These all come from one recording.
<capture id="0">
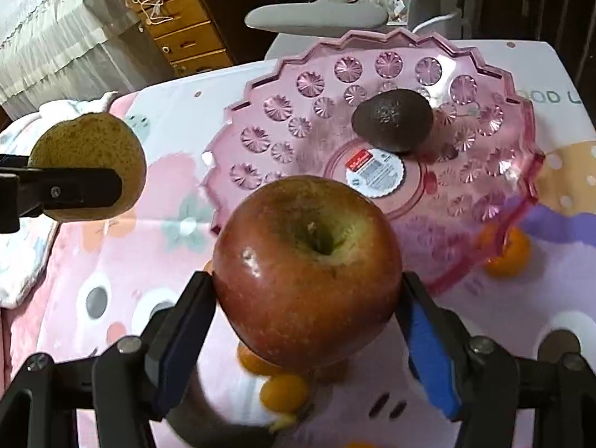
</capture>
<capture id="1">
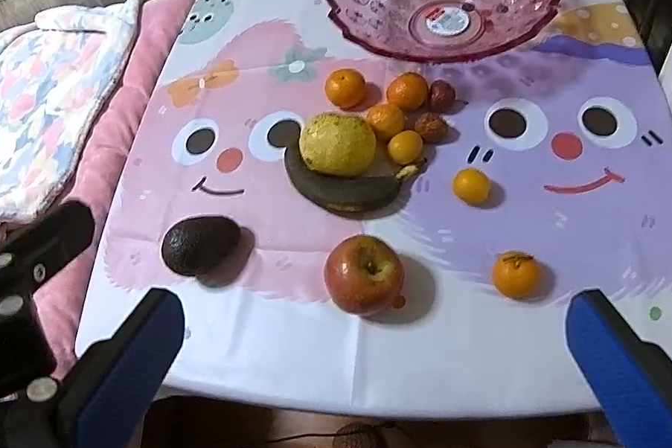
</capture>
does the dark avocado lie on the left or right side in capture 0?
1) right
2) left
1) right
